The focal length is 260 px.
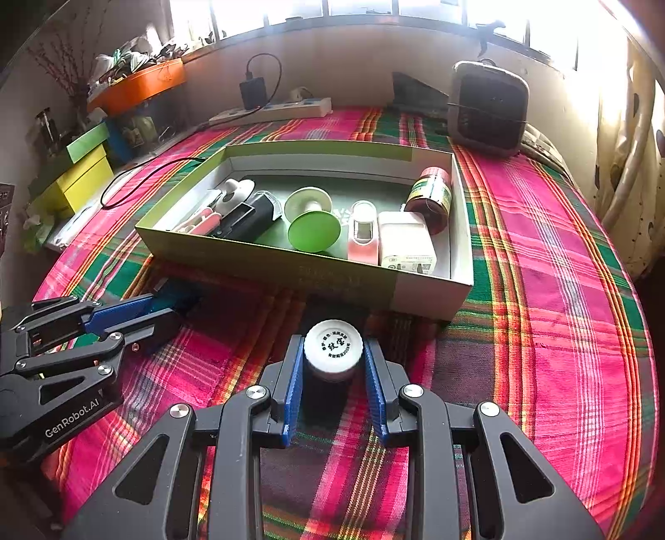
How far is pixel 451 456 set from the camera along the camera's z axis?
4.9cm

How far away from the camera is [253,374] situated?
12.4cm

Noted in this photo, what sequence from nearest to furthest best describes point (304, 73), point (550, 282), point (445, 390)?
point (445, 390) < point (550, 282) < point (304, 73)

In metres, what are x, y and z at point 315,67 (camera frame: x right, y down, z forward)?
(-0.032, -0.444, 0.401)

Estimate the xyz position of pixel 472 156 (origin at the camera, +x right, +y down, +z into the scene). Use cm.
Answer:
(18.7, -16.3, 27.4)

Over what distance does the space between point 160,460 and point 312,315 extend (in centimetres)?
10.9

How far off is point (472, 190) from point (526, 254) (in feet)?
0.30

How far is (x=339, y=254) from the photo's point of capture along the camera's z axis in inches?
6.72

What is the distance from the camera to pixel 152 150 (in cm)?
44.3

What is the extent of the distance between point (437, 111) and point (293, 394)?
0.50 metres

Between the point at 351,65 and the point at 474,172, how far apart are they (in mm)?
366

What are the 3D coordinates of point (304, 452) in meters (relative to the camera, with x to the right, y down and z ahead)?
(-0.012, 0.079, 0.097)

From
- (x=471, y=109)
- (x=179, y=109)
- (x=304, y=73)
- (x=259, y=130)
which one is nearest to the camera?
(x=471, y=109)

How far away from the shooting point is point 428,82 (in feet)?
1.20

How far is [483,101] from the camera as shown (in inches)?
9.13

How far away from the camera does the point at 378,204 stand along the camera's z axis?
0.20 m

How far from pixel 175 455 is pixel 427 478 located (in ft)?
0.21

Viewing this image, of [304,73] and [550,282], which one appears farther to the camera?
[304,73]

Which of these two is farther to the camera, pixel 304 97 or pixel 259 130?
pixel 304 97

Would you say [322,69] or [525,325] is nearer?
[525,325]

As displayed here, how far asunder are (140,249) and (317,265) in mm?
196

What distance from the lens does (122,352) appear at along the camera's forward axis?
0.297ft

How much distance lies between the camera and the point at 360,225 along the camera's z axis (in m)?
0.16
